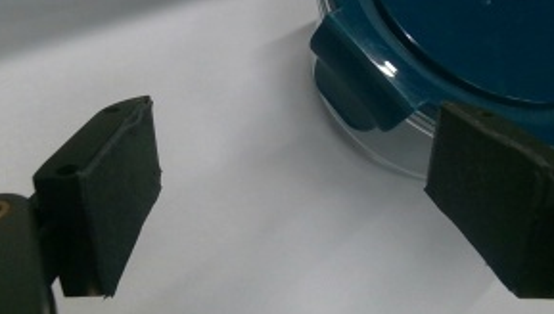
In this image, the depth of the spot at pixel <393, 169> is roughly 21.6 cm.
